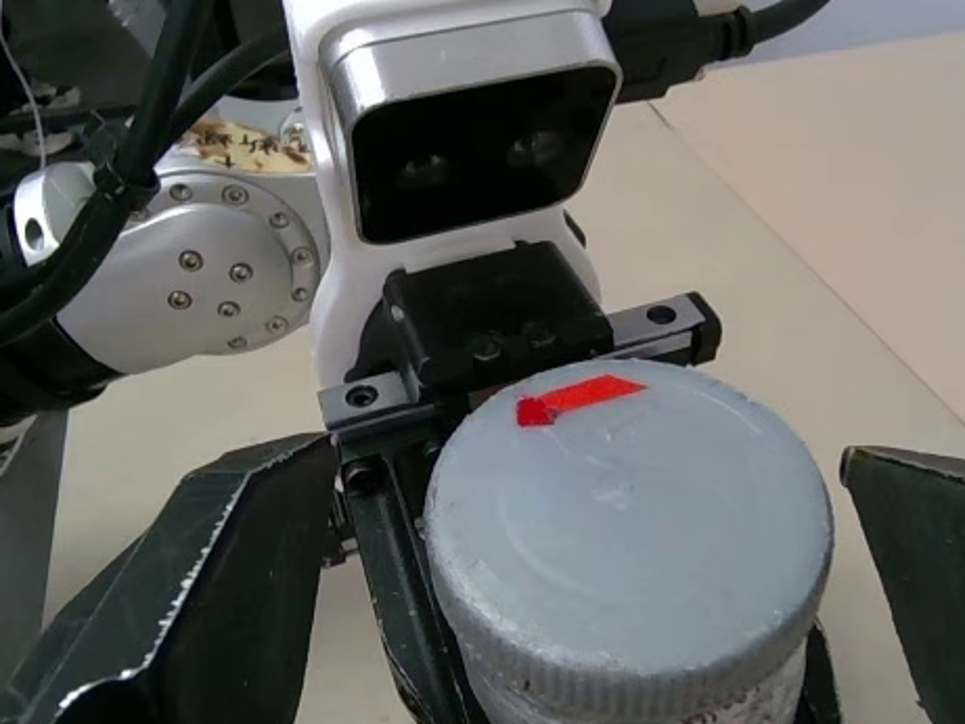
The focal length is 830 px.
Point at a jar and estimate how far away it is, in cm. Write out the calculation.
Position in the image: (626, 595)
Endpoints: (436, 592), (814, 616)
Size in pixels = √((814 − 436)² + (616 − 592)²) = 379 px
Actual size ≈ 4.1 cm
Distance from the camera = focal length × actual size / size in pixels = 830 × 4.1 / 379 = 9.0 cm
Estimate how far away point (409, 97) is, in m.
0.11
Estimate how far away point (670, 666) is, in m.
0.08
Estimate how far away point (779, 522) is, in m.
0.09
